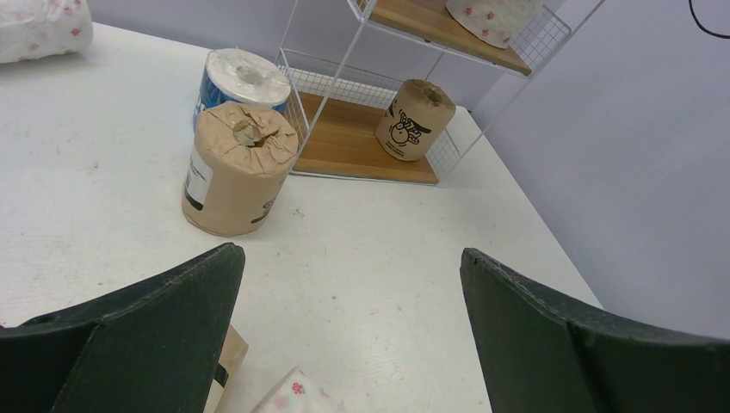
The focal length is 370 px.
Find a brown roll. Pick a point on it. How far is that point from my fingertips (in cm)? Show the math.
Where the fingertips would meet: pixel (350, 253), depth: about 14.9 cm
Brown roll: pixel (419, 114), depth: about 61.2 cm
Forward = object depth - fingertip depth = 61.2 - 14.9 = 46.3 cm
Right of the fingertips: about 9.8 cm
Down from the fingertips: about -17.7 cm
Distance = sqrt(forward^2 + right^2 + down^2) = sqrt(46.3^2 + 9.8^2 + (-17.7)^2) = 50.5 cm
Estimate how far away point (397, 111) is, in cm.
63.5
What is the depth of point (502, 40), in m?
0.526
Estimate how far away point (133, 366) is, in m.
0.080
